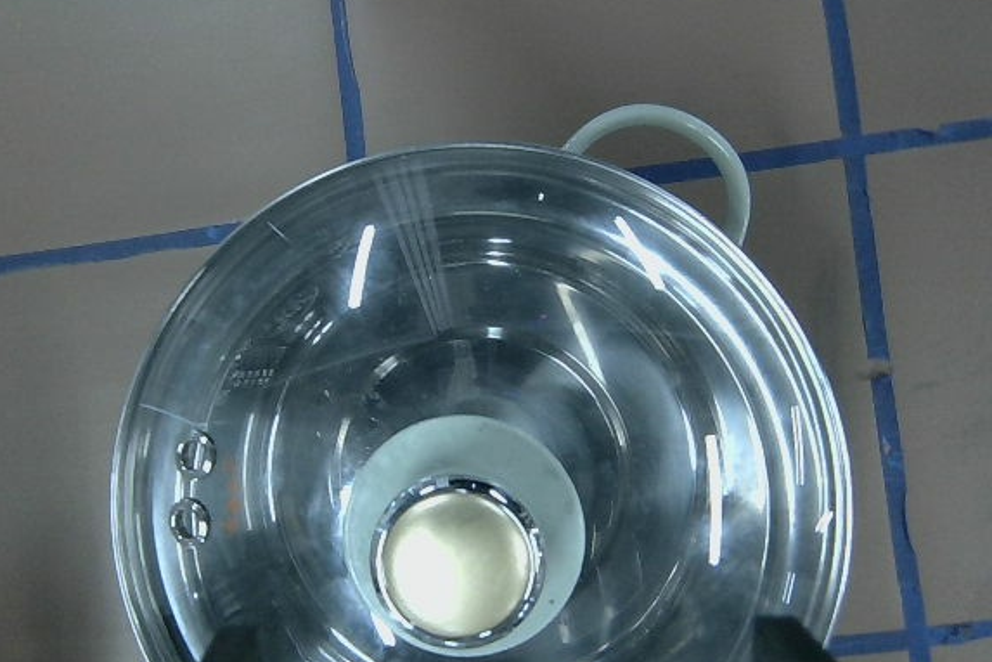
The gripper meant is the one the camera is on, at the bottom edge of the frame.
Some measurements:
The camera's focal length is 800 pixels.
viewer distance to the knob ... 0.20 metres
